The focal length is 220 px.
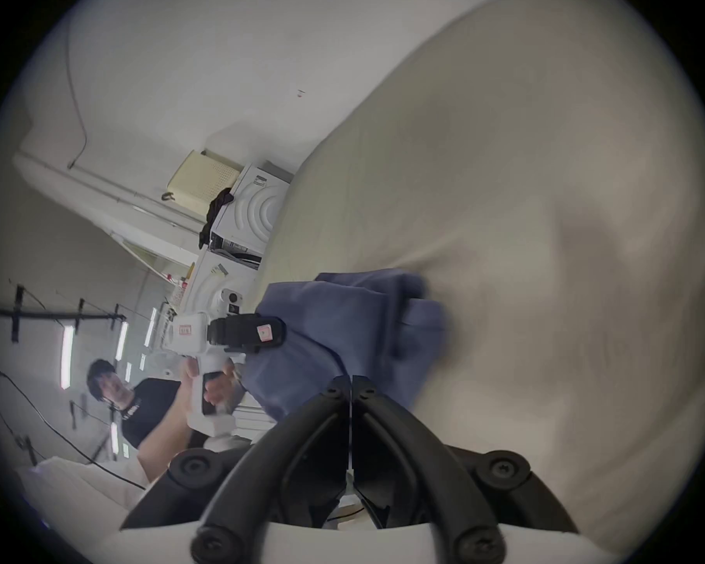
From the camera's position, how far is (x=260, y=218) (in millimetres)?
1227

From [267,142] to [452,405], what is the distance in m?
1.583

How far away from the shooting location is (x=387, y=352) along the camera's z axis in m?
0.165

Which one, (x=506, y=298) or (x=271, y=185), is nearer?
(x=506, y=298)

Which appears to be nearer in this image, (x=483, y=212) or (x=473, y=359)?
(x=473, y=359)

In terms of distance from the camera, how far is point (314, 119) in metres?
0.989

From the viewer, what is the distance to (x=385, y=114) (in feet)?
1.328

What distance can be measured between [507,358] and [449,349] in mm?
42

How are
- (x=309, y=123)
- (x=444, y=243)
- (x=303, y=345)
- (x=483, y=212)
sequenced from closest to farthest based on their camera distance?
(x=483, y=212), (x=444, y=243), (x=303, y=345), (x=309, y=123)

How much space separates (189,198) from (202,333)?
145.6 centimetres

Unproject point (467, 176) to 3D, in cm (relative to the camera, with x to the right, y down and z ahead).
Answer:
(10.5, -9.7, 16.9)

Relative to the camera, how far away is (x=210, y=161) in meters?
1.243

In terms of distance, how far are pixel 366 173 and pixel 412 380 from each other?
33.1cm

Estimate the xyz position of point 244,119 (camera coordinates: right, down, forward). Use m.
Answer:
(-0.662, -0.994, 1.004)

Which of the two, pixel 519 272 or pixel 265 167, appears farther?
pixel 265 167

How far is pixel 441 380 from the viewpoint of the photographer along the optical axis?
0.134 meters

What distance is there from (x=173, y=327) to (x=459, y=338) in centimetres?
36.7

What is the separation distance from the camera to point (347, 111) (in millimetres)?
907

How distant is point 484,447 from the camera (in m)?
0.090

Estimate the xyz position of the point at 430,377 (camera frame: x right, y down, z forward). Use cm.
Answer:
(5.6, 6.8, 14.2)

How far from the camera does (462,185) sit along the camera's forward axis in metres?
0.173

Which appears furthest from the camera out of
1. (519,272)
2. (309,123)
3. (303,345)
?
(309,123)

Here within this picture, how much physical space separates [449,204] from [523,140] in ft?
0.309
